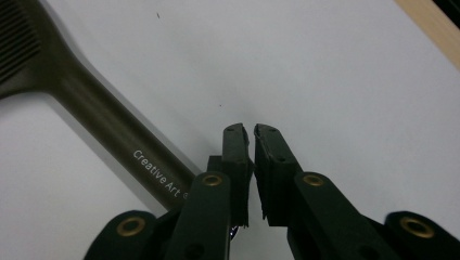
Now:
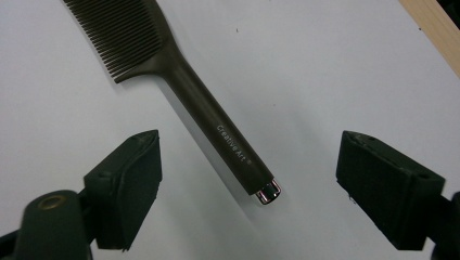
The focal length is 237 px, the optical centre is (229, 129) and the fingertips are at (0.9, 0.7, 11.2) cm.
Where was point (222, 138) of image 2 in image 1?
[143, 167]
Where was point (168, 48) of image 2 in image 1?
[51, 49]
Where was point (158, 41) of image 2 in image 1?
[36, 42]
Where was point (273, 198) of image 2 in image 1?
[235, 233]
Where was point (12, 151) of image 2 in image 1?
out of view
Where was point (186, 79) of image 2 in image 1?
[80, 89]
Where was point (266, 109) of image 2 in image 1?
[209, 114]
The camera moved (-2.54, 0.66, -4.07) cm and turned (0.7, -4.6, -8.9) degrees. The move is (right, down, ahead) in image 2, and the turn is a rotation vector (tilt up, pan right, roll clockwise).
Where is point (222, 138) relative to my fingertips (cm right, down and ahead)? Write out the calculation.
Match in image 1: (143, 167)
Lens distortion: small
Corrected for the turn = (143, 167) rotated by (-0.7, 4.6, 8.9) degrees = (159, 157)
Disparity in x = 159 - 222 = -63 px
Pixels from centre = 159 - 229 = -70 px
Depth = (focal length × move right - pixels from centre × move ahead) / disparity = (237 × (-2.54) - (-70) × (-4.07)) / (-63) = (-601.98 - 284.9) / (-63) = -886.88 / (-63) = 14.1 cm
Right of the camera = (x - centre x) × depth / focal length = (222 - 229) × 14.1 / 237 = -0.4 cm
Down from the camera = (y - centre y) × depth / focal length = (138 - 129) × 14.1 / 237 = 0.5 cm
From the fingertips = (right, down, depth) - fingertips = (-0.4, 0.5, 14.1) - (0.9, 0.7, 11.2) = (-1.3, -0.2, 2.9) cm
Between the fingers? no
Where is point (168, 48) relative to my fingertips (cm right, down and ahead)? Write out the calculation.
Match in image 1: (51, 49)
Lens distortion: small
Corrected for the turn = (51, 49) rotated by (-0.7, 4.6, 8.9) degrees = (93, 33)
Disparity in x = 93 - 168 = -75 px
Pixels from centre = 93 - 229 = -136 px
Depth = (focal length × move right - pixels from centre × move ahead) / disparity = (237 × (-2.54) - (-136) × (-4.07)) / (-75) = (-601.98 - 553.52) / (-75) = -1155.5 / (-75) = 15.4 cm
Right of the camera = (x - centre x) × depth / focal length = (168 - 229) × 15.4 / 237 = -4.0 cm
Down from the camera = (y - centre y) × depth / focal length = (48 - 129) × 15.4 / 237 = -5.3 cm
From the fingertips = (right, down, depth) - fingertips = (-4.0, -5.3, 15.4) - (0.9, 0.7, 11.2) = (-4.9, -6.0, 4.2) cm
Between the fingers? no
